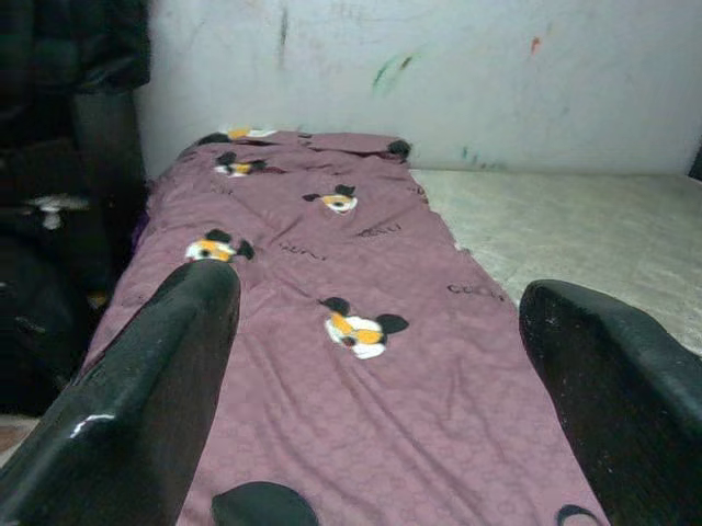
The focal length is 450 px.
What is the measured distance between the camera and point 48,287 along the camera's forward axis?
0.990 metres

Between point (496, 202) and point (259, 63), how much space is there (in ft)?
2.470

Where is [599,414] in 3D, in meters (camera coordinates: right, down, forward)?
(0.040, 0.025, 0.071)

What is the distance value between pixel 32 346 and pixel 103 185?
372mm

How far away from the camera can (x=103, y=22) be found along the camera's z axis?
32.92 inches

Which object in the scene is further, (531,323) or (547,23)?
(547,23)

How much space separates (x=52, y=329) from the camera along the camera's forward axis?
945 millimetres

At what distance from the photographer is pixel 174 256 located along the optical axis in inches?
31.58

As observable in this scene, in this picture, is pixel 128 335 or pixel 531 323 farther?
pixel 531 323

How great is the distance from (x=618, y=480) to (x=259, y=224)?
89.0 cm

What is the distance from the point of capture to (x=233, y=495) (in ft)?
1.409

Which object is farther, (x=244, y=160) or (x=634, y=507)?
(x=244, y=160)

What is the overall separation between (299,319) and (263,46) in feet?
2.856

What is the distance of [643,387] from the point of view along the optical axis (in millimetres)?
62

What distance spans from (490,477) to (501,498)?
2.3 cm

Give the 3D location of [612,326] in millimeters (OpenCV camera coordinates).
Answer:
(42, 11, 73)

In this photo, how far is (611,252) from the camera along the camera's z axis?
1023 millimetres

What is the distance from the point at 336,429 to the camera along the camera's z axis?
0.508 metres

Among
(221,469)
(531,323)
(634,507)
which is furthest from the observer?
(221,469)

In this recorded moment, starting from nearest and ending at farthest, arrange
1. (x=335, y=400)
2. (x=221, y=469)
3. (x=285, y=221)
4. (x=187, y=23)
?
1. (x=221, y=469)
2. (x=335, y=400)
3. (x=285, y=221)
4. (x=187, y=23)

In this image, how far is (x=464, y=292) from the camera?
30.37 inches

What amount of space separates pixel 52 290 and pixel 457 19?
4.101 feet

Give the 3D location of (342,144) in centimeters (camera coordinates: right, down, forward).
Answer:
(-2.8, -33.4, 128.5)
